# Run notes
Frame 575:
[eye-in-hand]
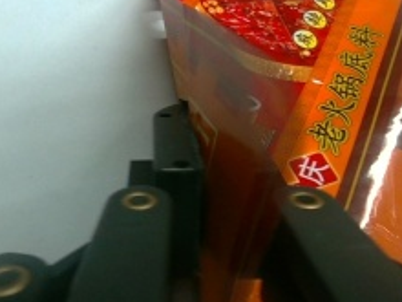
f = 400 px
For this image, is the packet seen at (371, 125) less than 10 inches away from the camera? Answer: Yes.
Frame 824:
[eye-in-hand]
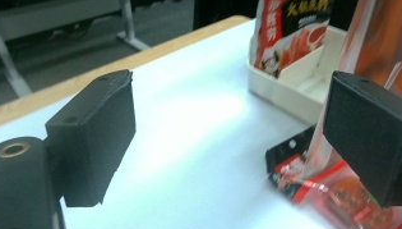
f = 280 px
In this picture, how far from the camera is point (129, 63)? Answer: 21.2 inches.
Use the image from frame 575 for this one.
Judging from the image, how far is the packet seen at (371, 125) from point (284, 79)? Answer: 1.2 inches.
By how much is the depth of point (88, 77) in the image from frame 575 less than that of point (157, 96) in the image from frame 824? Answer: 13.1 inches.
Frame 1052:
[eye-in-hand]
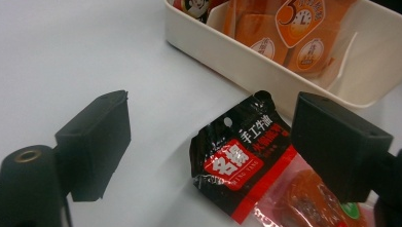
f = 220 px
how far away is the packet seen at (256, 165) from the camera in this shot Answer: 6.8 inches.
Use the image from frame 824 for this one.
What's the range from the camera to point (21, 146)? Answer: 2.8 inches.
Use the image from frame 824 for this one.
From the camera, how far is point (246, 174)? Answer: 13.0 inches.
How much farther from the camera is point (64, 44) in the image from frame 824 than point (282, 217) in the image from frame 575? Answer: 73.7 inches.
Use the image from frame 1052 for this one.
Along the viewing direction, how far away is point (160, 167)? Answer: 6.7 inches.
